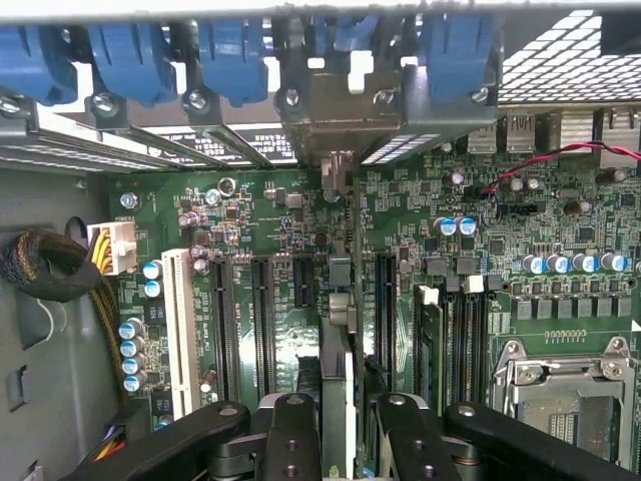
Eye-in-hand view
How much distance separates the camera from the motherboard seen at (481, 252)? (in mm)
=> It's about 199 mm away.
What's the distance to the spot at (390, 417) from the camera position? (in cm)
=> 10 cm.
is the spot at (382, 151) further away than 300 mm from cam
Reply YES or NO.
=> NO
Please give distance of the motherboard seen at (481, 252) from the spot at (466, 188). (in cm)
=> roughly 3 cm
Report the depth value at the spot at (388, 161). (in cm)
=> 18 cm from the camera.
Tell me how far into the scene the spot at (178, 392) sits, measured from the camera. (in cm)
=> 19 cm, roughly.
